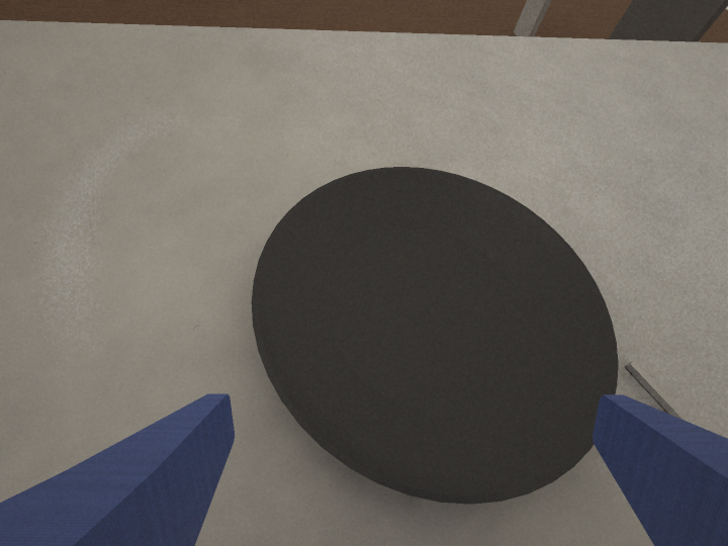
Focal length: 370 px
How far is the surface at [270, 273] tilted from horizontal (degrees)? 32 deg
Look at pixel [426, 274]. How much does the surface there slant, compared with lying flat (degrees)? 0 deg
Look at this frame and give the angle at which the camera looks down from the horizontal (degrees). 56 deg
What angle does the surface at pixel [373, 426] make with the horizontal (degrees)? 26 deg
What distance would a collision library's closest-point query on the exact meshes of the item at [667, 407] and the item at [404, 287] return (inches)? 0.9 inches
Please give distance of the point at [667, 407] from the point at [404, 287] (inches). 5.6 inches
